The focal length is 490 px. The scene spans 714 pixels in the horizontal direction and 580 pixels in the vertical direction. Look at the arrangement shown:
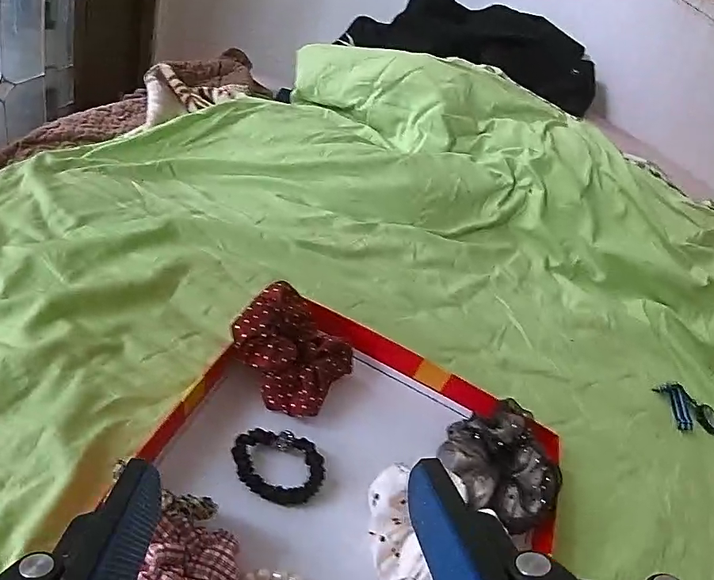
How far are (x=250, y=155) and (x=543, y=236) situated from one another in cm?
38.9

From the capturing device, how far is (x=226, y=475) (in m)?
0.276

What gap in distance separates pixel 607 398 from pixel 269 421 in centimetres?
35.7

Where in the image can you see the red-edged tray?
[172, 430]

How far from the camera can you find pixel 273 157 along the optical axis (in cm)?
57.5

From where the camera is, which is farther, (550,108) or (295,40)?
(295,40)

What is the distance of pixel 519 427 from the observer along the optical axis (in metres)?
0.326

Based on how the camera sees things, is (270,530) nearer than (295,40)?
Yes

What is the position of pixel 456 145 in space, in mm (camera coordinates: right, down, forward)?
(142, -203, 656)

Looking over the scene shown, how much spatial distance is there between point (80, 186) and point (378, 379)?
351mm

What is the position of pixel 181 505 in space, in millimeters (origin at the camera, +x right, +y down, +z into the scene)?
(-89, 111, 222)

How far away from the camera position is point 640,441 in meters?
0.429

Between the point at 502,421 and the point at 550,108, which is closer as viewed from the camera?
the point at 502,421

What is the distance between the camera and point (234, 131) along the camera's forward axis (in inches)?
23.40

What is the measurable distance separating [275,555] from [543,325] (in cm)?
38.8

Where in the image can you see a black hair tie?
[280,467]

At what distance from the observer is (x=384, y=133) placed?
2.230ft

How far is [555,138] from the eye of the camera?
627 mm

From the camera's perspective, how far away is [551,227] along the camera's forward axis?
61.3 cm
